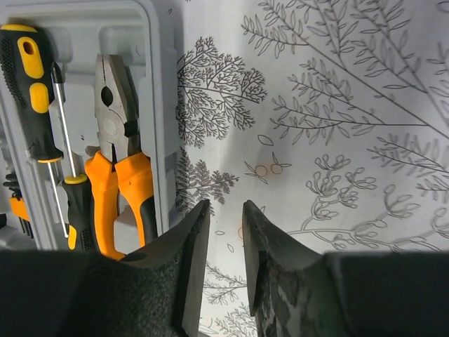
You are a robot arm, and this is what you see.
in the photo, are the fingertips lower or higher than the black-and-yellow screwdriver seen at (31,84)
Lower.

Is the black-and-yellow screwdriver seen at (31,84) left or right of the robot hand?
left

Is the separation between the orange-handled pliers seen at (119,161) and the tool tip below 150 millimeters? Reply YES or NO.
YES.

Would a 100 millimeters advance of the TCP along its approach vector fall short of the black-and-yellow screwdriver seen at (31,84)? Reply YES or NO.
NO.

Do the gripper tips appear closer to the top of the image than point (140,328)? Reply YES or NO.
YES.

